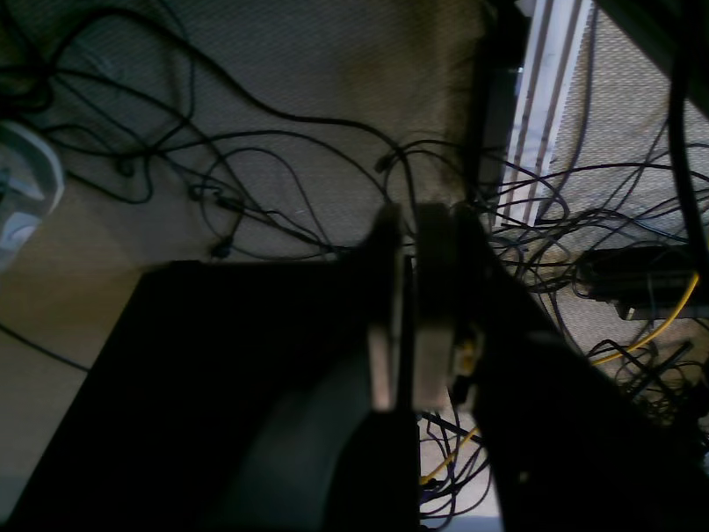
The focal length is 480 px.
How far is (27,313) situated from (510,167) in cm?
95.1

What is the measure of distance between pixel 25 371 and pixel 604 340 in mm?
1259

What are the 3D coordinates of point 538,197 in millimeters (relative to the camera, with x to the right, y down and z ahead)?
(279, -104, 694)

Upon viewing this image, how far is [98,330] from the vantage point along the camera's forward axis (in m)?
1.029

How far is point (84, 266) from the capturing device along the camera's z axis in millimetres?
899

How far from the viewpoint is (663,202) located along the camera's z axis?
0.686 metres

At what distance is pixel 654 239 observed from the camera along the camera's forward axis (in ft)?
2.407

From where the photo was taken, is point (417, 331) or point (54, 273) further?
point (54, 273)

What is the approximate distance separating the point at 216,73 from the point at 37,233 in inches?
18.08

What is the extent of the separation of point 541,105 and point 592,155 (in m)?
0.134

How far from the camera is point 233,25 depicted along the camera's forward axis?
1.900ft

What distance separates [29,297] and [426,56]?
864mm

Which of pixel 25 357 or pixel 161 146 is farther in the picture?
pixel 25 357

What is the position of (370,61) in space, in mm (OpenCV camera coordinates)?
(21, -248, 583)

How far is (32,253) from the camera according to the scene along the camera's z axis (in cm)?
89.4

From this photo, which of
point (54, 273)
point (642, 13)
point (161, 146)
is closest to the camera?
point (642, 13)

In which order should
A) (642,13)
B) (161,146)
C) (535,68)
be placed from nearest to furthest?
(642,13) < (535,68) < (161,146)

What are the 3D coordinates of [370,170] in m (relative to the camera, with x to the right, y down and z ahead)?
(0.025, -0.136, 0.687)

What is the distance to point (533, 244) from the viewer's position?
0.755m

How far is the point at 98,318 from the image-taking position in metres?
1.001

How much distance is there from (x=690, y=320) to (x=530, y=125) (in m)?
0.563

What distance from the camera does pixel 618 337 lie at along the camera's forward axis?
0.892 metres

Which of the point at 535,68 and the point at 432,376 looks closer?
the point at 432,376
